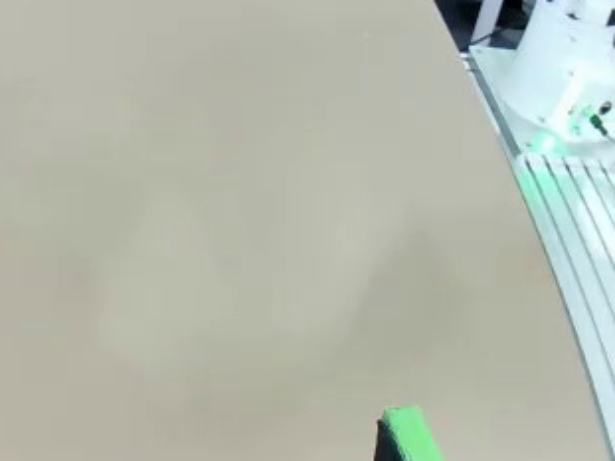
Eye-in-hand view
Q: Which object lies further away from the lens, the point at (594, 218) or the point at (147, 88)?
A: point at (594, 218)
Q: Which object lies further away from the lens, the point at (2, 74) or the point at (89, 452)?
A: point at (2, 74)
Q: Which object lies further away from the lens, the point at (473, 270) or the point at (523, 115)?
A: point at (523, 115)
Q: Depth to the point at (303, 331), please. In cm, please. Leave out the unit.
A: 47.7
